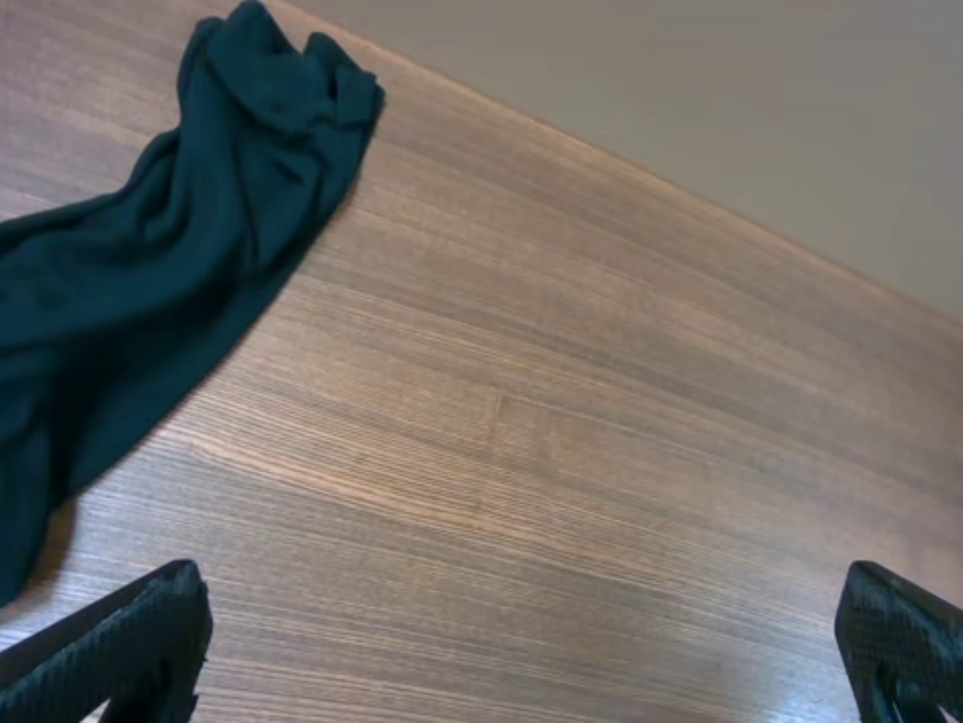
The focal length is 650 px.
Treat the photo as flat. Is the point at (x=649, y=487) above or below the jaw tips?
above
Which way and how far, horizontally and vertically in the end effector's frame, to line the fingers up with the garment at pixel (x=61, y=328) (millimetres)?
217 millimetres left and 45 millimetres down
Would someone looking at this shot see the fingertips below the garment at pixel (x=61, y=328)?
yes
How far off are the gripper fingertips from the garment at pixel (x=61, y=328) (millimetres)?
302 millimetres
